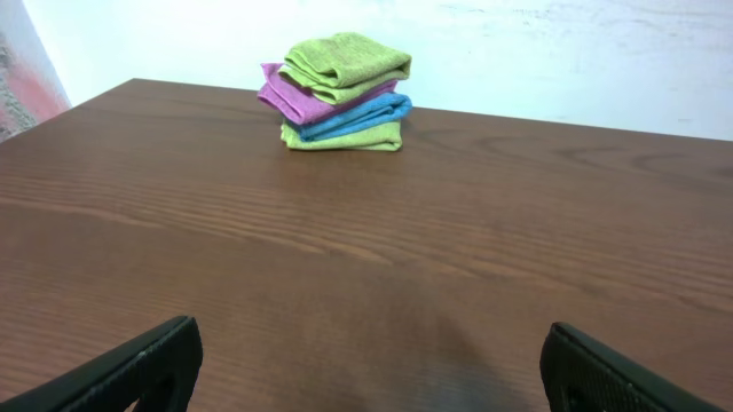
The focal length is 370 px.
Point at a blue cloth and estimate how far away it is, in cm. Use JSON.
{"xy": [385, 109], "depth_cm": 48.1}
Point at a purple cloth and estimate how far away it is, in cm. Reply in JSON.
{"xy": [283, 96], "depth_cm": 44.1}
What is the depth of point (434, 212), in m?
0.387
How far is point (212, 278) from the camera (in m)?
0.307
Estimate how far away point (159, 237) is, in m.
0.343
